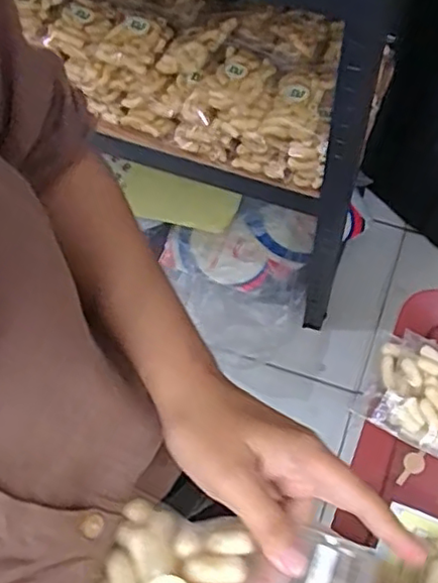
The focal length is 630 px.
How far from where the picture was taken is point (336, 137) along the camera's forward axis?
2.545ft

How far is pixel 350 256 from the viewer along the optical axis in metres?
1.499

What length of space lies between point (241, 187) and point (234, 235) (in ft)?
1.085

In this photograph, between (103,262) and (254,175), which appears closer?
(103,262)

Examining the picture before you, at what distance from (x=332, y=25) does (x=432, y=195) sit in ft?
1.732

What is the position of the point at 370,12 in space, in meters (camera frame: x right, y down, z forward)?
(0.143, -0.262, 0.590)

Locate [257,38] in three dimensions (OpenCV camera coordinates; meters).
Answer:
(0.058, -0.368, 0.928)

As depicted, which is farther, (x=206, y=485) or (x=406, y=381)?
(x=406, y=381)

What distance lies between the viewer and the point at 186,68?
0.876 m

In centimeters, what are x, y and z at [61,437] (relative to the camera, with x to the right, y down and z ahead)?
(-6.6, 6.2, 27.2)

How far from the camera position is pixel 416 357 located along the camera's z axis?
0.566m

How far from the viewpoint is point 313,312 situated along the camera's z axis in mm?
1352

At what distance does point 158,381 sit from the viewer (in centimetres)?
31.0

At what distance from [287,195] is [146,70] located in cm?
26.5

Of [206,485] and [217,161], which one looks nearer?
[206,485]

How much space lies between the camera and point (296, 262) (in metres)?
1.289

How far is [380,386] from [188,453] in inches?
12.49

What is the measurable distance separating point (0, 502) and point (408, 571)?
0.379 metres

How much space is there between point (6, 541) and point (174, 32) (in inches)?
32.53

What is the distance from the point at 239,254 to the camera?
129.2cm

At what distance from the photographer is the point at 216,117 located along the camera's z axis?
2.879 feet

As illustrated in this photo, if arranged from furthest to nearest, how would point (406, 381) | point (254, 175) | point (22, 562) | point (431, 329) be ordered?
point (254, 175) > point (431, 329) > point (406, 381) > point (22, 562)

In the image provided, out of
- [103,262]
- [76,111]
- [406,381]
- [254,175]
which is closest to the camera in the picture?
[103,262]
